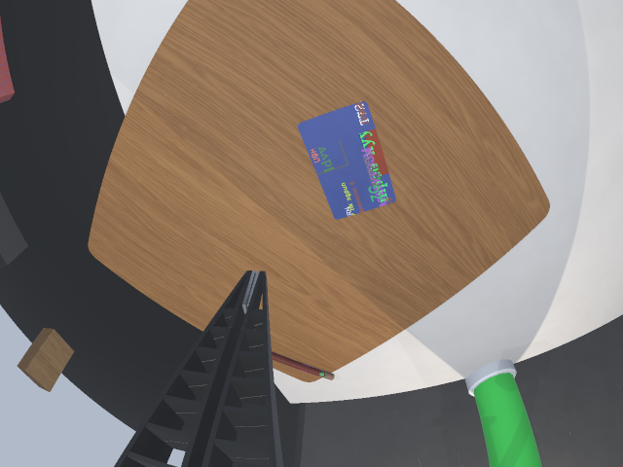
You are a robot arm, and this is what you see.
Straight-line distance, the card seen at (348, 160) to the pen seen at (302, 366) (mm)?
274
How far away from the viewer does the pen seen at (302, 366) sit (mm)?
349
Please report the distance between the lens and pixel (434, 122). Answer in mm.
189
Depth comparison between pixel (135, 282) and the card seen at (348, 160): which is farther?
pixel (135, 282)
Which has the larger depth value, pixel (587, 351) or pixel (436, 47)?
pixel (587, 351)
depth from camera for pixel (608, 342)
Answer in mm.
365
